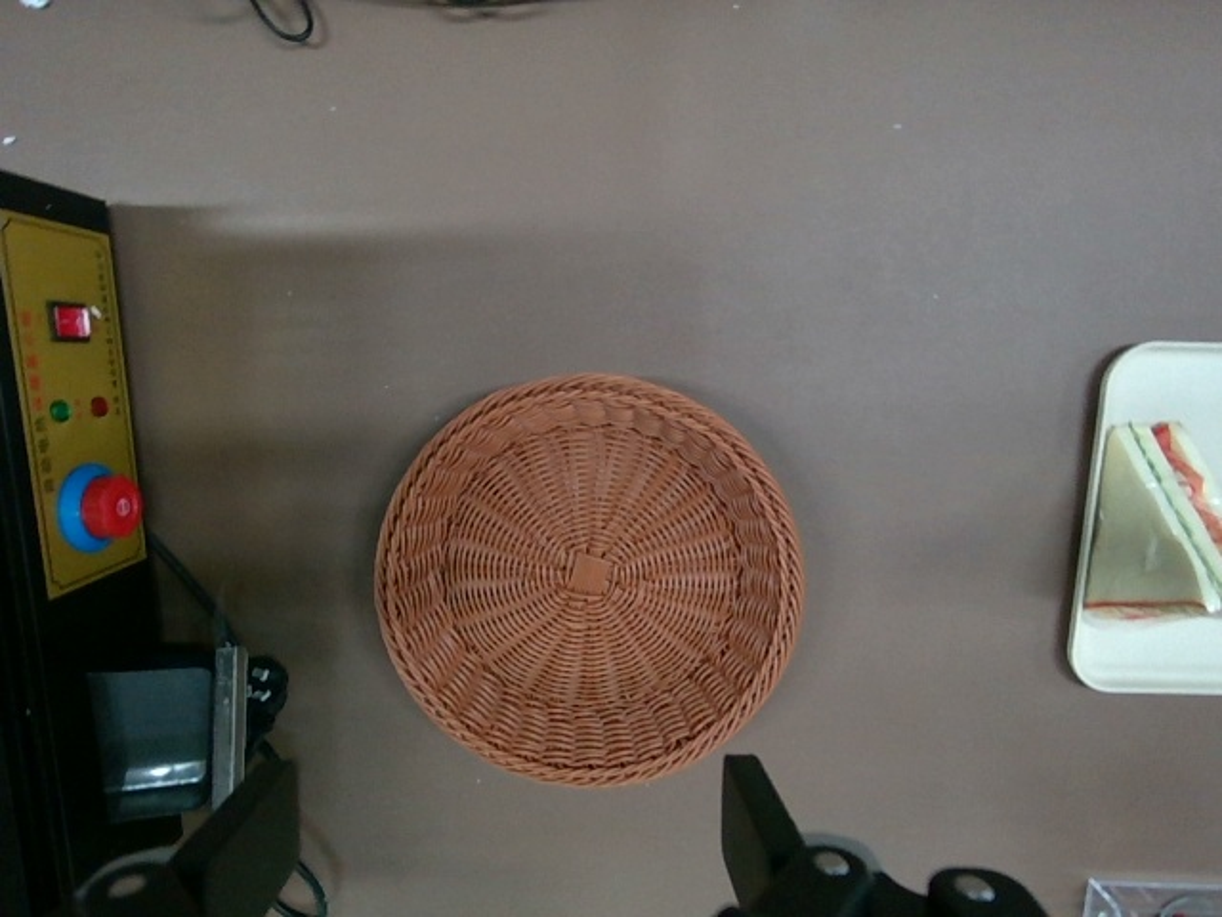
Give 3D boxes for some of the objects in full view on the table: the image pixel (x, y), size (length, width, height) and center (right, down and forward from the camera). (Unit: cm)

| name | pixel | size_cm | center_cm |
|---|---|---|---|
| round brown wicker basket | [587, 579] | [28.2, 28.1, 5.7] | [-1.5, 8.6, 53.0] |

